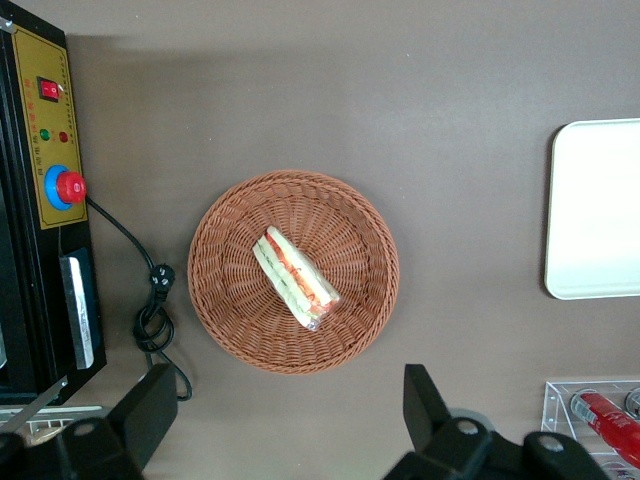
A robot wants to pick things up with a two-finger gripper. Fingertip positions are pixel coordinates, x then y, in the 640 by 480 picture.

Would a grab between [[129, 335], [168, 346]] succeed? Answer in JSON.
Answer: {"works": false, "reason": "slips"}

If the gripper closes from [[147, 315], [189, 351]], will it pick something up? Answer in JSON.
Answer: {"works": false, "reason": "finger_hits_object"}

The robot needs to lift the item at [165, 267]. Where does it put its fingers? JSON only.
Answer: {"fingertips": [[137, 302], [177, 313]]}

